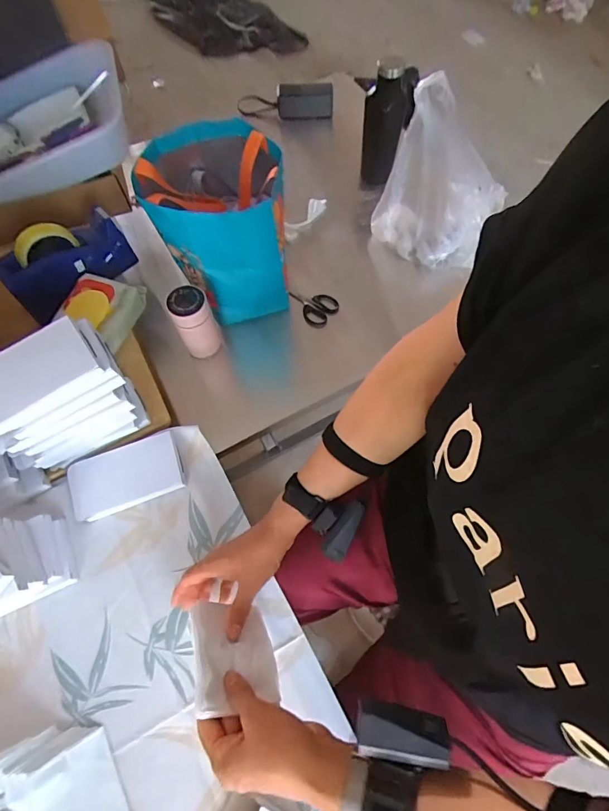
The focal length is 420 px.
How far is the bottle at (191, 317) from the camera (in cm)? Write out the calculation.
Opposite edges: (178, 287), (211, 356)
True span ≈ 13.0 cm
Span in the image = √((211 - 178)² + (356 - 287)²) = 76 px
Distance from the camera = focal length · true span / span in the image = 420 · 13.0 / 76 = 71.8 cm
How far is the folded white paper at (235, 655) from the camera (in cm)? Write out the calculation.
Opposite edges: (215, 602), (215, 718)
True span ≈ 12.4 cm
Span in the image = 718 - 602 = 116 px
Distance from the camera = focal length · true span / span in the image = 420 · 12.4 / 116 = 44.9 cm
